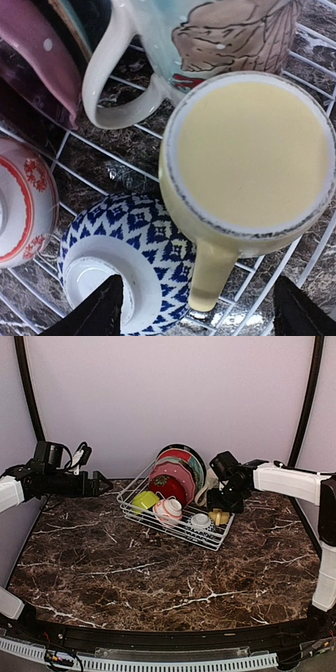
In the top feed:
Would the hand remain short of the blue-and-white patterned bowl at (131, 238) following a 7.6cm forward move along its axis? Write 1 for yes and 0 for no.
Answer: 0
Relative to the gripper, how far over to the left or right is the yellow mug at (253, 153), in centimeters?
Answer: Maybe 1.6cm right.
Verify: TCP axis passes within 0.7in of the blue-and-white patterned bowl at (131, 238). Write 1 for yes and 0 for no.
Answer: 0
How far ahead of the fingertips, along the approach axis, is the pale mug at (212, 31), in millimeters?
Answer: The pale mug at (212, 31) is 19mm ahead.
